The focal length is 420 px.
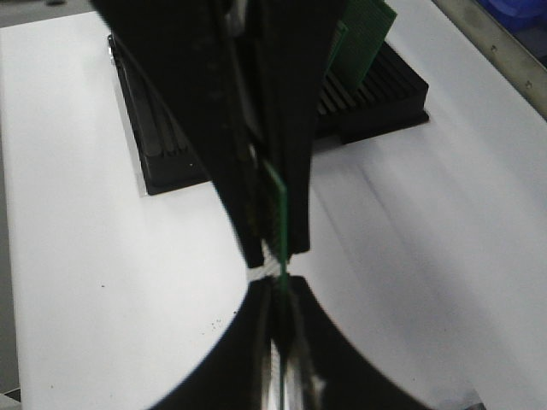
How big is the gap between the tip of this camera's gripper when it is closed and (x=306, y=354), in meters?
0.040

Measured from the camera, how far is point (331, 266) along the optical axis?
0.321 m

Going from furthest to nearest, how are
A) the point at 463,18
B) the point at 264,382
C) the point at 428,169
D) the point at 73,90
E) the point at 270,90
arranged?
1. the point at 463,18
2. the point at 73,90
3. the point at 428,169
4. the point at 270,90
5. the point at 264,382

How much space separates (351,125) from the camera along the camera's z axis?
0.380 metres

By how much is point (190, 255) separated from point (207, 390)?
0.258m

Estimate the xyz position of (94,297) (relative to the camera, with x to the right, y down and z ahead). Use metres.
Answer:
(-0.123, 0.072, 0.297)

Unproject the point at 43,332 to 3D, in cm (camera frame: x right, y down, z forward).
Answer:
(-15.1, 9.1, 28.2)

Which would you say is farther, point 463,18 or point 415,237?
point 463,18

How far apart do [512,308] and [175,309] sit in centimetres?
24.4

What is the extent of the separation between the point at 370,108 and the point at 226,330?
1.040 ft

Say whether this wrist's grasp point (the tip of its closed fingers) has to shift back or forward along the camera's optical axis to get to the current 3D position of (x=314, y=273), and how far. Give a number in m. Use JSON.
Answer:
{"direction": "forward", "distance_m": 0.201}

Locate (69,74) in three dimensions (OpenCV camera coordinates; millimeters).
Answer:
(-196, -118, 414)

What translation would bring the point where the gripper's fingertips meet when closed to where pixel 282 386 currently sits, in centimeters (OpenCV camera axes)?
(0.0, 2.3, 0.6)

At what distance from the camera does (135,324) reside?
28.9cm

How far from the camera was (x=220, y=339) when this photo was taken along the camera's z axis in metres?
0.083

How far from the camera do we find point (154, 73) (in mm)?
85

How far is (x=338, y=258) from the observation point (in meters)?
0.325

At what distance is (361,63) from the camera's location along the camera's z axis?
1.183 ft

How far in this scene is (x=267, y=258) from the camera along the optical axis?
116mm

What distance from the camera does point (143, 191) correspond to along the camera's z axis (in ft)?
1.136

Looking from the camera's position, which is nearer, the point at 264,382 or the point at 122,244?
the point at 264,382

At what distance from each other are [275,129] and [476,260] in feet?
0.948

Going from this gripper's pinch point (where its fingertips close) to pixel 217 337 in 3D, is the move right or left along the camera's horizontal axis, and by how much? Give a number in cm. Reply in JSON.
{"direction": "left", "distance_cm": 3.9}

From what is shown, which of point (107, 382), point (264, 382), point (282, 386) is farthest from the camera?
point (107, 382)

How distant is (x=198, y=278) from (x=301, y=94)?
23.7cm

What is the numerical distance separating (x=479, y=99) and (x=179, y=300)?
1.146 ft
